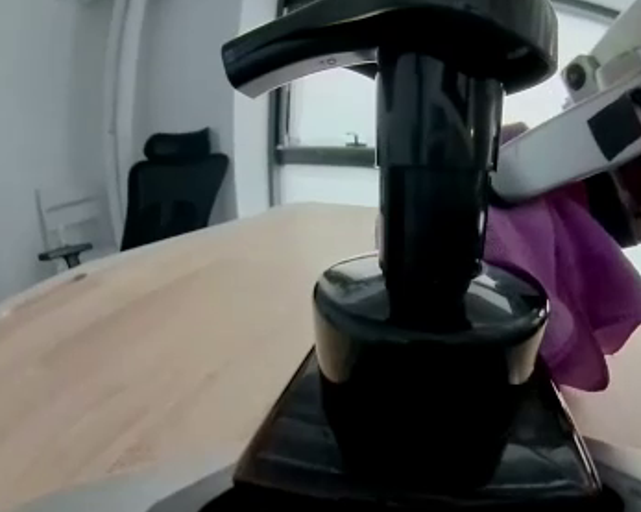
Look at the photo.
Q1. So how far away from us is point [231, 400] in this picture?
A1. 13.9 centimeters

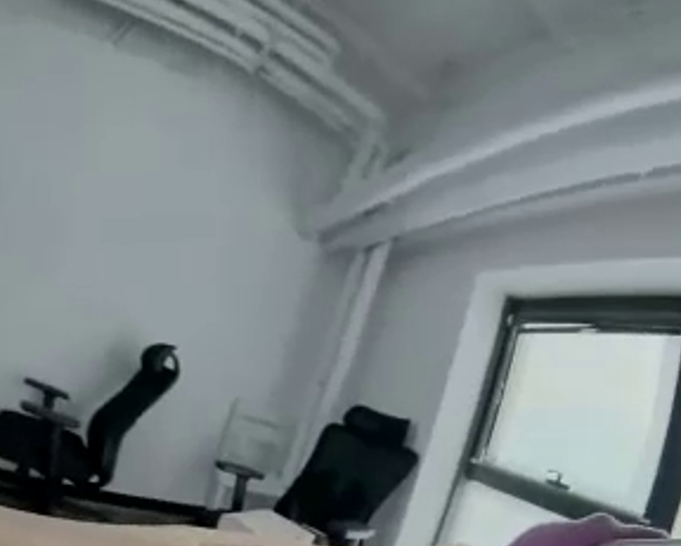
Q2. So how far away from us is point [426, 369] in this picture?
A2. 163.0 centimeters

